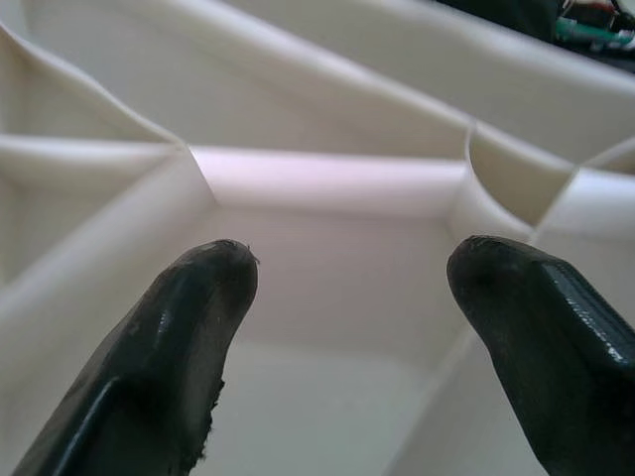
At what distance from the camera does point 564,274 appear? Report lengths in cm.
6.9

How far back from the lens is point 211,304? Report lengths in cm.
7.2

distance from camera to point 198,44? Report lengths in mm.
212

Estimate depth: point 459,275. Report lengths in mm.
97

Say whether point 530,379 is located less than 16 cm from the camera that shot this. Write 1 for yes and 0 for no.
1

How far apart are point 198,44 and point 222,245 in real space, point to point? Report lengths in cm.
16.5

